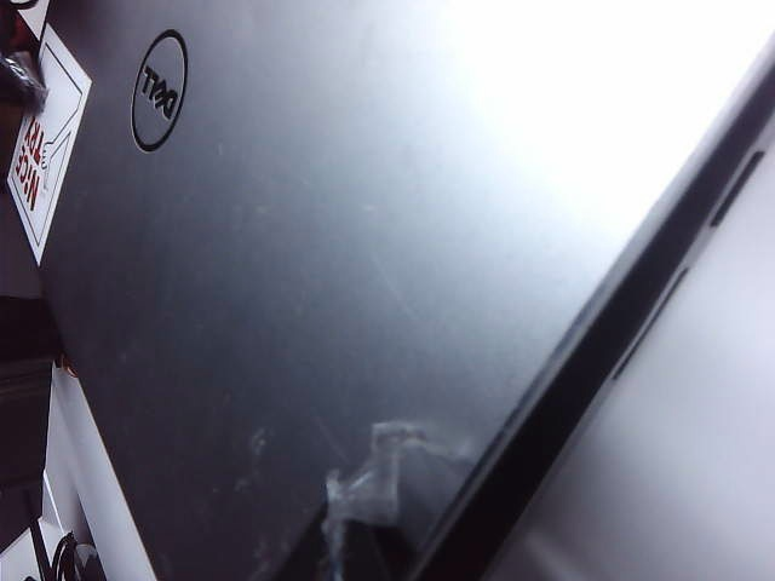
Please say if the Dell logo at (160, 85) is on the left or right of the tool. The answer is left.
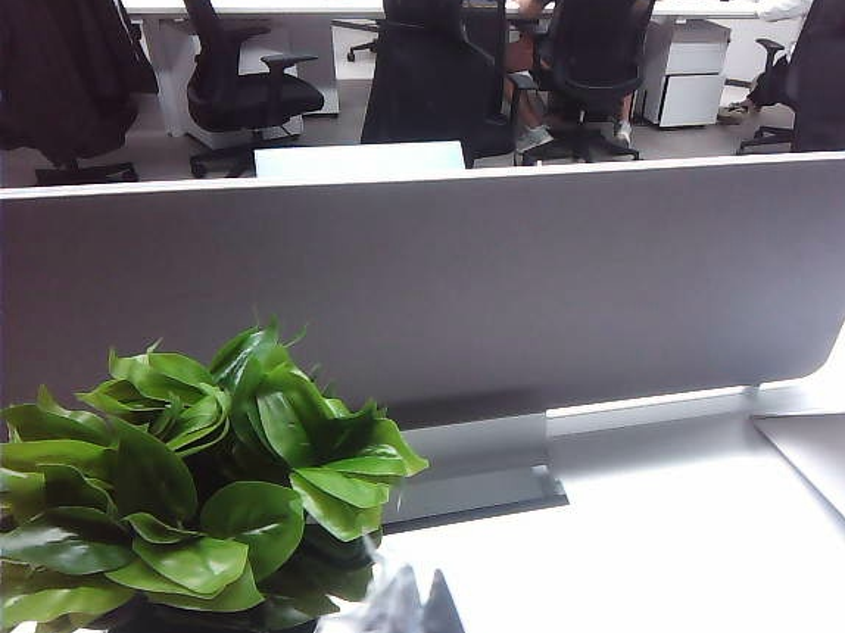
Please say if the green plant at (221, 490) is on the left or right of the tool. The answer is left.
